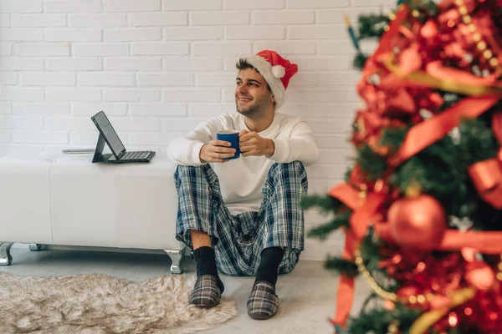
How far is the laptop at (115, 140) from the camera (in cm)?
297.1
